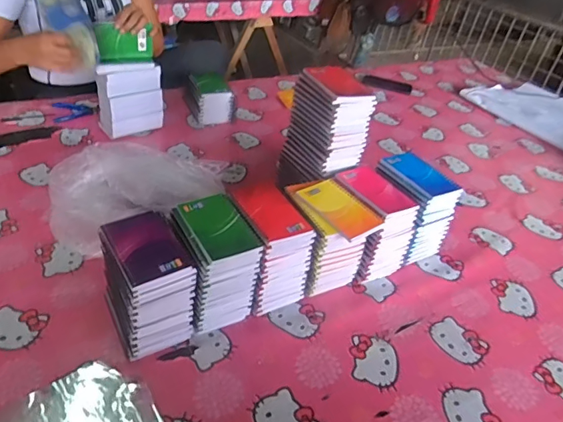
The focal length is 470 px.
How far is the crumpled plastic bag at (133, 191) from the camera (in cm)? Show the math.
Edge pixels: (60, 244), (221, 162)
Physical span ≈ 34.0 cm
Apparent span = sqrt((221 - 60)^2 + (244 - 162)^2) = 181 px
Depth = focal length * physical span / apparent span = 470 * 34.0 / 181 = 88.3 cm
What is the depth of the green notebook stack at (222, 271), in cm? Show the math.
Edge pixels: (210, 196), (236, 322)
Physical span ≈ 19.8 cm
Apparent span = sqrt((236 - 210)^2 + (322 - 196)^2) = 129 px
Depth = focal length * physical span / apparent span = 470 * 19.8 / 129 = 72.1 cm
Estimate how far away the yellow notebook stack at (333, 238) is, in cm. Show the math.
Edge pixels: (325, 179), (347, 284)
Physical span ≈ 18.5 cm
Apparent span = sqrt((347 - 325)^2 + (284 - 179)^2) = 107 px
Depth = focal length * physical span / apparent span = 470 * 18.5 / 107 = 81.3 cm
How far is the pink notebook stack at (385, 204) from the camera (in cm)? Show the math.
Edge pixels: (364, 165), (387, 276)
Physical span ≈ 20.5 cm
Apparent span = sqrt((387 - 364)^2 + (276 - 165)^2) = 113 px
Depth = focal length * physical span / apparent span = 470 * 20.5 / 113 = 85.3 cm
